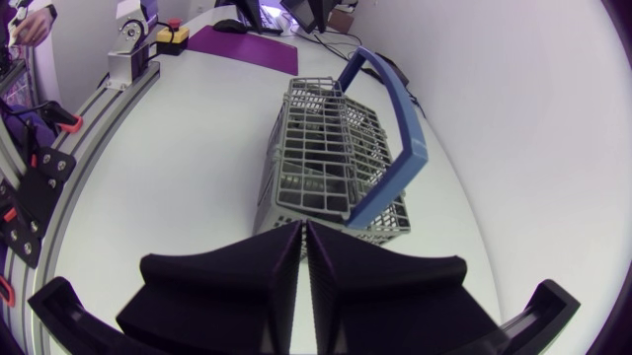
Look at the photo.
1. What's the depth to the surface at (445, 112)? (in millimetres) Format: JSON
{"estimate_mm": 725}
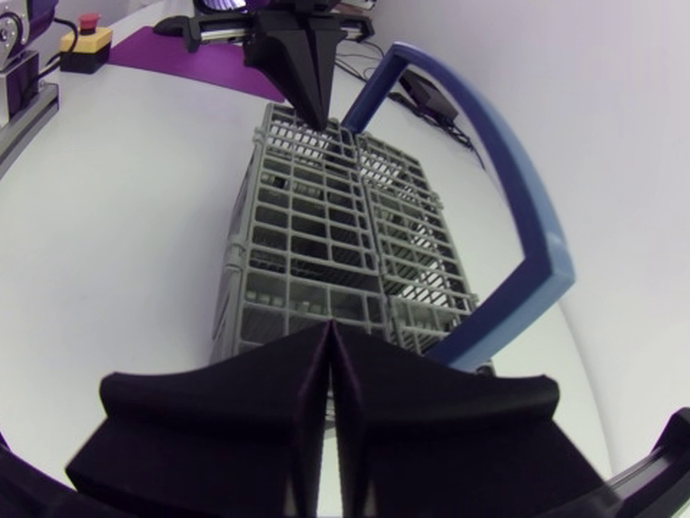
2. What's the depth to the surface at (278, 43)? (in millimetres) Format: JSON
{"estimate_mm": 188}
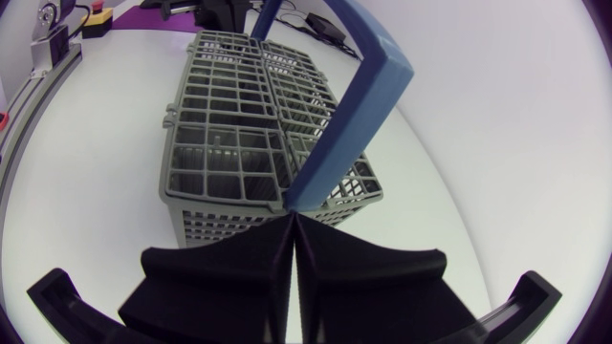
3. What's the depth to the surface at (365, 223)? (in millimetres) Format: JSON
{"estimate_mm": 294}
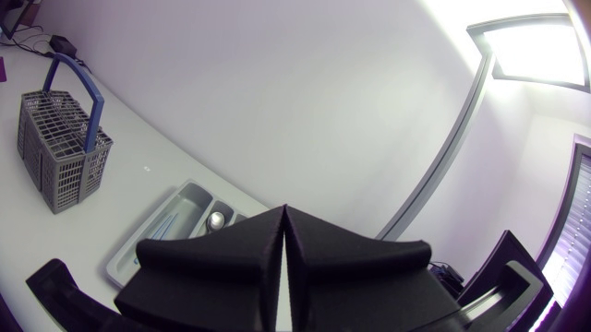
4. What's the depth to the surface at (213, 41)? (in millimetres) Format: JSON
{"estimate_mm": 678}
